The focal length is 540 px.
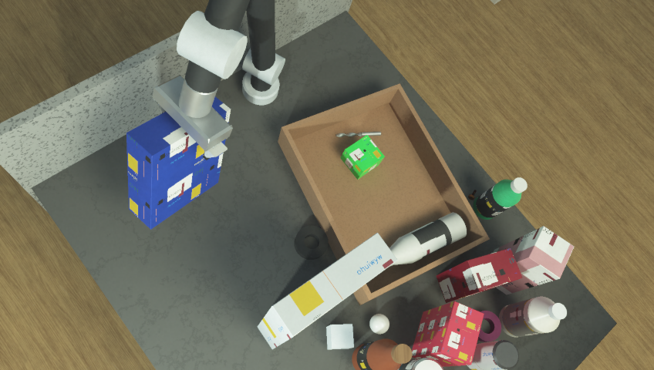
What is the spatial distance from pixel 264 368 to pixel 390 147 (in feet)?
1.832

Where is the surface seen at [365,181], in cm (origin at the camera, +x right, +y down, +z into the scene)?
(8.6, -0.8, 120.8)

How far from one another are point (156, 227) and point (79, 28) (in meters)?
1.152

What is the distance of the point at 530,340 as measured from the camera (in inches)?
45.56

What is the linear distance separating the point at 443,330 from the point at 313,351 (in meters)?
0.261

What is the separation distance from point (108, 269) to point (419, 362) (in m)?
0.616

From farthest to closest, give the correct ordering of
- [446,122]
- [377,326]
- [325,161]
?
[446,122], [325,161], [377,326]

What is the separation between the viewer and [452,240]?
3.766ft

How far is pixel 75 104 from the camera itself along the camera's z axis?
3.079 ft

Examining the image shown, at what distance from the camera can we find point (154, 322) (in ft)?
3.368

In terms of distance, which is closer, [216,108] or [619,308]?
[216,108]

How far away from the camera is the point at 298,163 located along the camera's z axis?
3.698 ft

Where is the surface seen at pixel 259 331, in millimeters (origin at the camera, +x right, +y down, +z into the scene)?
(-133, 288, 1058)

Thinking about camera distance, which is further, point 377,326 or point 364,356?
point 377,326

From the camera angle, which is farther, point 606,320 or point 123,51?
point 123,51

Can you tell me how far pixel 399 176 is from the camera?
1229 mm

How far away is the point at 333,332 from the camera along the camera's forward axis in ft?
3.414

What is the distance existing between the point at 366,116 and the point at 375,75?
0.121 metres

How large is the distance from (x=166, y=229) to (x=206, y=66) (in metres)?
0.492

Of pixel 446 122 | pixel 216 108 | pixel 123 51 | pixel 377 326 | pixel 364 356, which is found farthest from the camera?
pixel 446 122

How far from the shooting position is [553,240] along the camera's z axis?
102.2 cm

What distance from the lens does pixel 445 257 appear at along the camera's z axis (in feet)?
3.622

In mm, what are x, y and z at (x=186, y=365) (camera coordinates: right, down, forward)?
(-265, 340, 1011)
